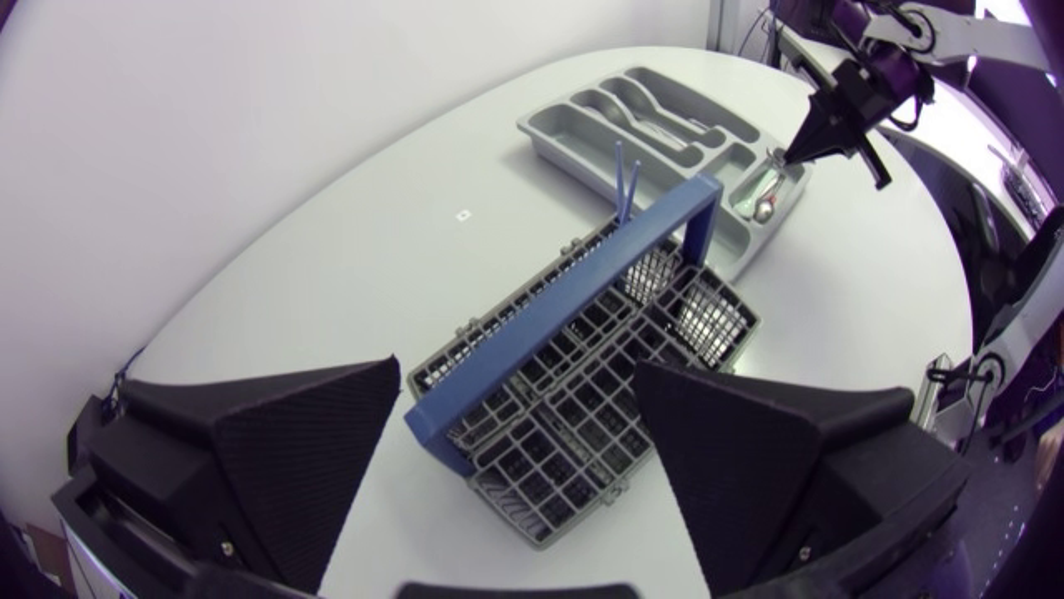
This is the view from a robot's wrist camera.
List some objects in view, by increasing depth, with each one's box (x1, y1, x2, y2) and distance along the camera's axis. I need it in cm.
- dishwasher cutlery basket: [406, 175, 756, 547]; 22.6 cm
- gray cutlery tray: [517, 67, 810, 281]; 52.4 cm

